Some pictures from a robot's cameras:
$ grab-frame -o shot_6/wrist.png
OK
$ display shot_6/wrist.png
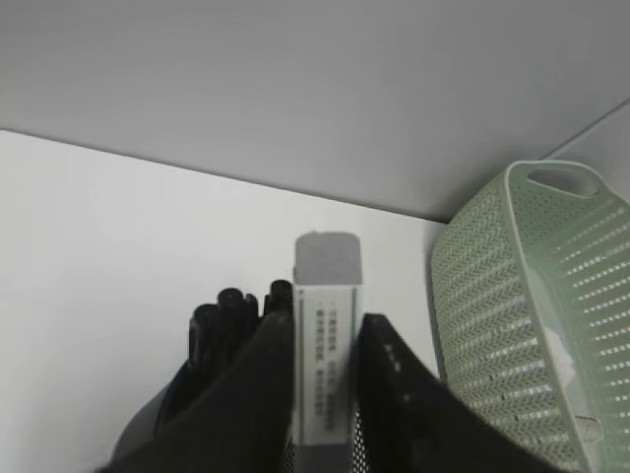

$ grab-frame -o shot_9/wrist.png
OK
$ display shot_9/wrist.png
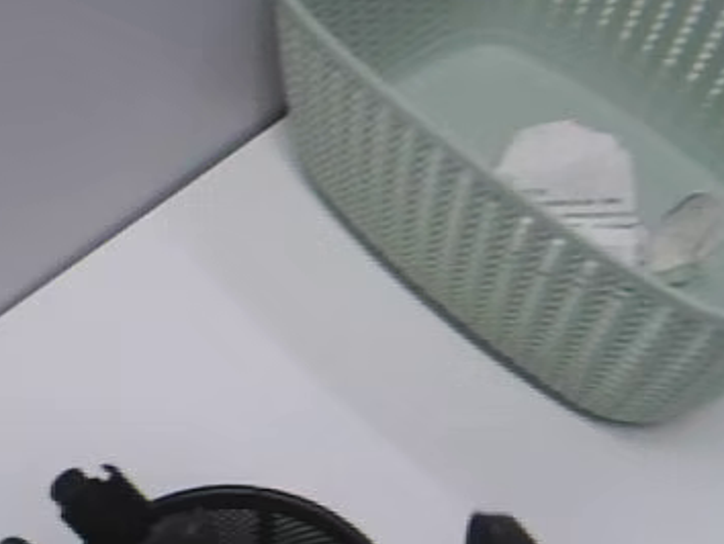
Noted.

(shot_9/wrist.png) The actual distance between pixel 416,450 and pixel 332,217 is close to 10 cm.
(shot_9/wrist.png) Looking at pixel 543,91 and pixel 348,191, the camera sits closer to pixel 348,191.
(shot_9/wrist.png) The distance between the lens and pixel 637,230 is 36 cm.
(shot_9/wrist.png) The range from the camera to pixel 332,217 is 39 cm.
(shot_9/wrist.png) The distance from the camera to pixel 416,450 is 33 cm.
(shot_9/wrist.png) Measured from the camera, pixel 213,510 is 21 cm away.
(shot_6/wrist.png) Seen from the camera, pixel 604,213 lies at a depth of 37 cm.
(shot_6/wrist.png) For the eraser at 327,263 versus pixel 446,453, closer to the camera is pixel 446,453.
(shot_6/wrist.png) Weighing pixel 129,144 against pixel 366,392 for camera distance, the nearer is pixel 366,392.
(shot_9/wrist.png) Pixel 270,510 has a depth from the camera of 21 cm.
